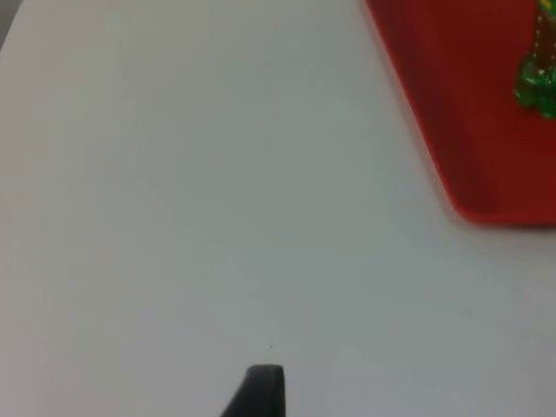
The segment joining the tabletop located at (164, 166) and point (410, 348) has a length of 24.9 cm.
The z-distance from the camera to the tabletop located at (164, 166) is 55.8 cm.
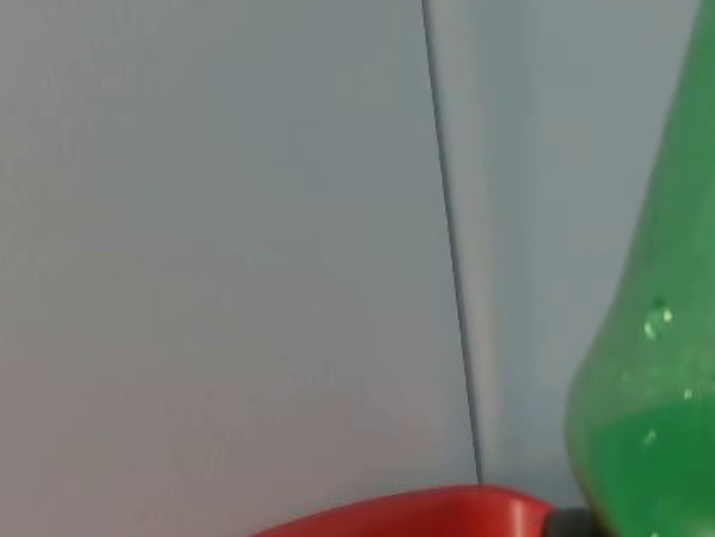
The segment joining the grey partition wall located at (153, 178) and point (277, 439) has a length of 9.4 cm.
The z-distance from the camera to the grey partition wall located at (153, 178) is 29.1 cm.
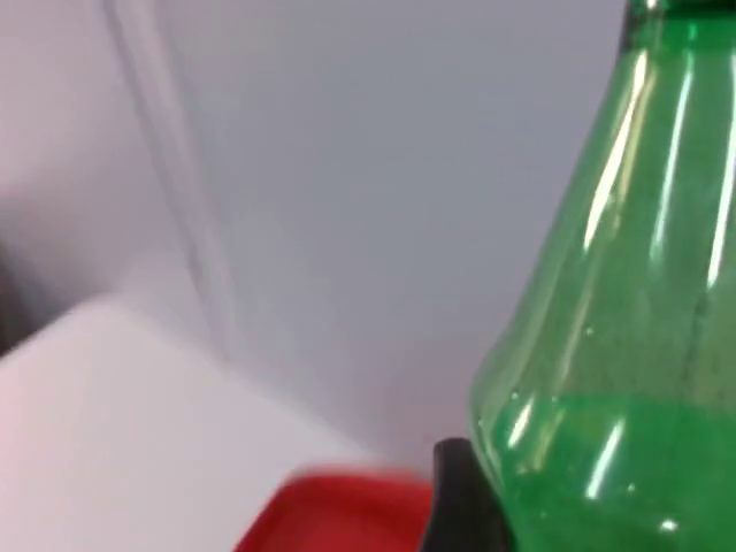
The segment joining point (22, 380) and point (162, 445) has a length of 18.8 cm.
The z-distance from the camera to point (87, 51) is 52.0 cm.
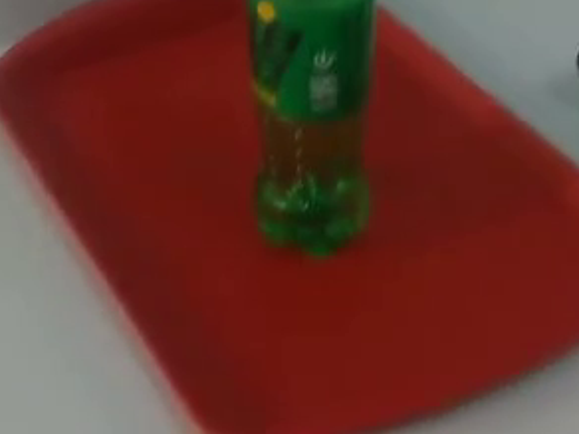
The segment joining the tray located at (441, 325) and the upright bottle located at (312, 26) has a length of 16.2 cm.
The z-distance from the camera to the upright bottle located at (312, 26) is 52.2 cm.
